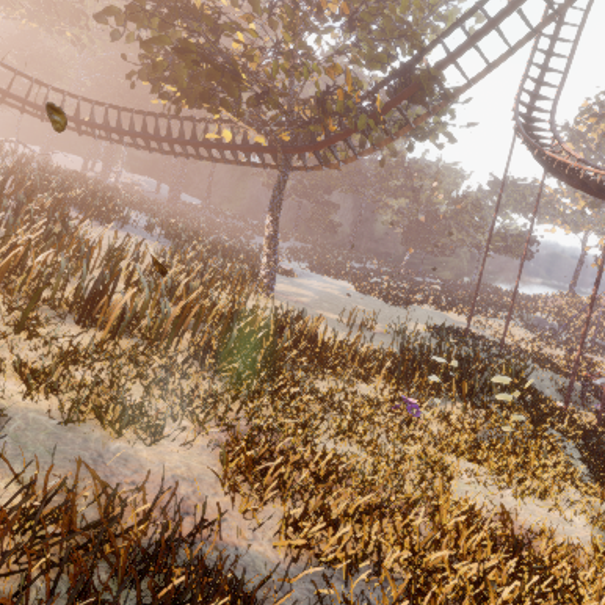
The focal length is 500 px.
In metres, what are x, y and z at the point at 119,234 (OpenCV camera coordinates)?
(-8.28, -3.27, 23.90)

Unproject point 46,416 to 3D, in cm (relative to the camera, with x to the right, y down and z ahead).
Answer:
(-287, 125, 621)

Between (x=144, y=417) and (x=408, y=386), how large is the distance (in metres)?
10.6

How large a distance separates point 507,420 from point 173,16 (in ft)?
59.1

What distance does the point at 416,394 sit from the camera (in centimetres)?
1590

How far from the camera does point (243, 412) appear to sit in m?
8.75

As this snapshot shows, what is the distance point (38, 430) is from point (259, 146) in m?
19.9

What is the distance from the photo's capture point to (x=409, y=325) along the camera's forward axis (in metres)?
28.7

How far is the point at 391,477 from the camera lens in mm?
8336

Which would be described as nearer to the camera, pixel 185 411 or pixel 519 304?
pixel 185 411

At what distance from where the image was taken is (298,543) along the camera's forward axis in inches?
196

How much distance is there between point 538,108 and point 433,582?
27723 mm

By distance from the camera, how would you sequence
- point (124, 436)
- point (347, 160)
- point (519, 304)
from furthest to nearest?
point (519, 304), point (347, 160), point (124, 436)

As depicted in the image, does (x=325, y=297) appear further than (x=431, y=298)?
No

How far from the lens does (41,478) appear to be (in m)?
5.04

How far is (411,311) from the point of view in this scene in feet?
112

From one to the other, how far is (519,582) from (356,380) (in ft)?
28.8

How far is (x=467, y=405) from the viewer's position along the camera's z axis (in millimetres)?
14421

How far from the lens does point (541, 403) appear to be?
1641cm

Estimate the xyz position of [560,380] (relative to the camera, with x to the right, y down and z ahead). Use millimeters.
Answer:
(13095, 3858, 24653)

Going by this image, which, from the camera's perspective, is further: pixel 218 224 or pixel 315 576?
pixel 218 224

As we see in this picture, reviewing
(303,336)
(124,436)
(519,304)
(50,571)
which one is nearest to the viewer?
(50,571)

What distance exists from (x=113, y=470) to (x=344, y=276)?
41.4 m
